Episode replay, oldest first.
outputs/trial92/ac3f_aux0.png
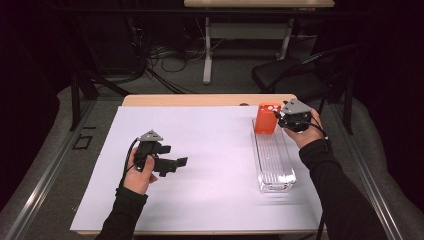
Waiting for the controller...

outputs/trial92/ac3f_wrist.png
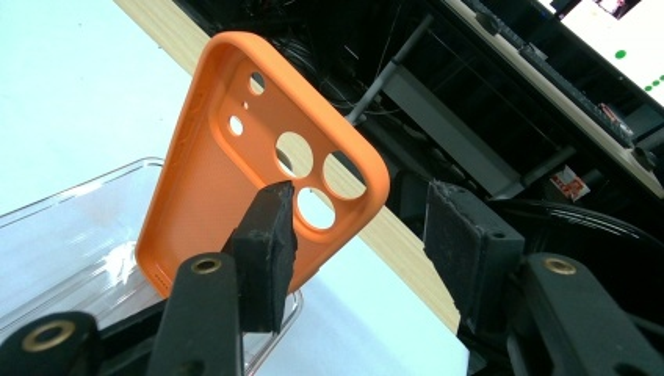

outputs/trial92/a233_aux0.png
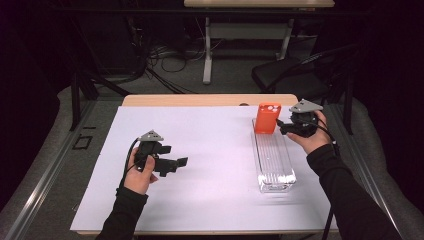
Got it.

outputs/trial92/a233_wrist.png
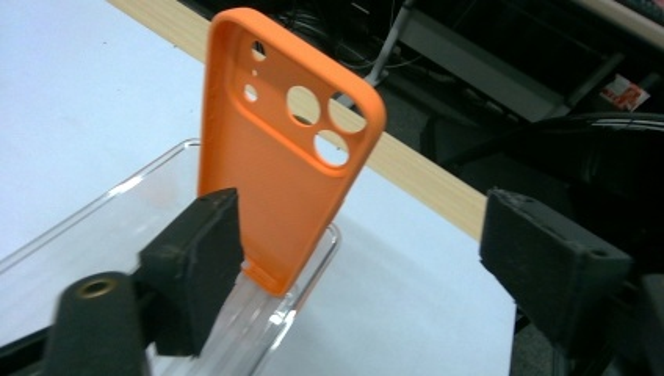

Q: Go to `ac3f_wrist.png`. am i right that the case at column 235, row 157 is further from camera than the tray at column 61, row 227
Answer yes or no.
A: no
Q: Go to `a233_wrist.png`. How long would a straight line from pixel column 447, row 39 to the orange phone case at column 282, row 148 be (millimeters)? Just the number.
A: 1536
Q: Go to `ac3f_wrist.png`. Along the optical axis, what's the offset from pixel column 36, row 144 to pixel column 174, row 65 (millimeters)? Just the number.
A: 111
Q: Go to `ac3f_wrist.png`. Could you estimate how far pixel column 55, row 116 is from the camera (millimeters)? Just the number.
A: 224
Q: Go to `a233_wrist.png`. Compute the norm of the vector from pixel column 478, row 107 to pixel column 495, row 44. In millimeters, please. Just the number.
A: 428
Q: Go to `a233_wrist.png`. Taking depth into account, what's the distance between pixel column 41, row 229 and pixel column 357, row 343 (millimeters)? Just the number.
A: 204
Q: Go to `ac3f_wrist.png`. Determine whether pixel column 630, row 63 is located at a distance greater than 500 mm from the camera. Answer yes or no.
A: yes
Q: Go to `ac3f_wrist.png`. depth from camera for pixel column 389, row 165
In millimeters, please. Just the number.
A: 1712
